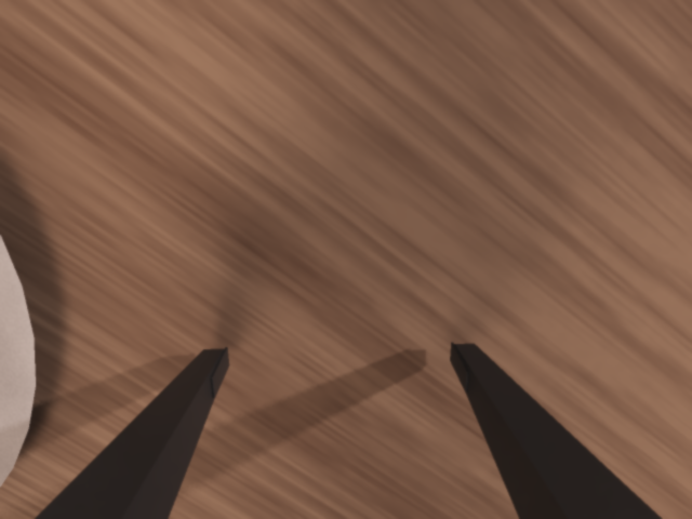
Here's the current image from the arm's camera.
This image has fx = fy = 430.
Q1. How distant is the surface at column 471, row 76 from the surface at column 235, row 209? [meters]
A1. 0.078

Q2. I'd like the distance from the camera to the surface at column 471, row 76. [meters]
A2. 0.120

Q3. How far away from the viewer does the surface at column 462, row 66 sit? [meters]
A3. 0.120

